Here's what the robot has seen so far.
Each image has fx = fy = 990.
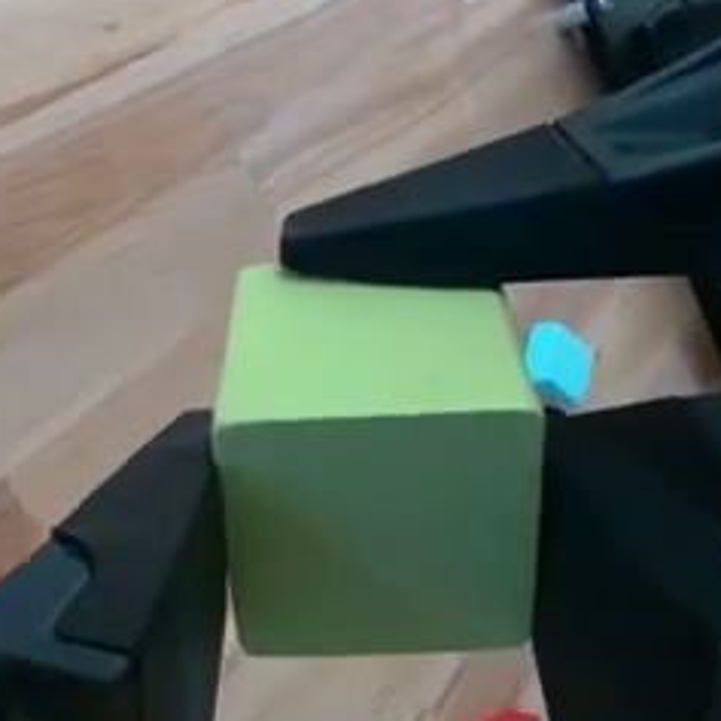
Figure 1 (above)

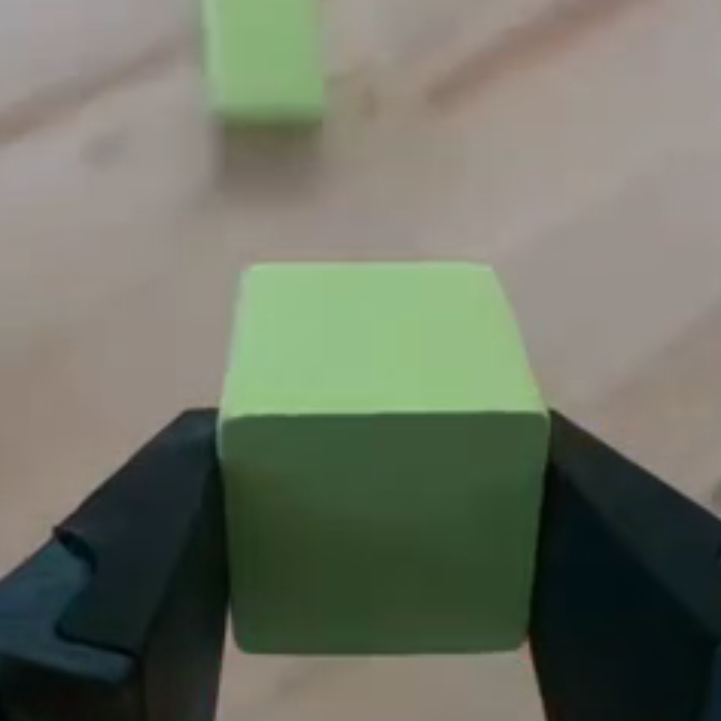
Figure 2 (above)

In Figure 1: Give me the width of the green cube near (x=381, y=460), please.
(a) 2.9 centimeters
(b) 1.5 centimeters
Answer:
a
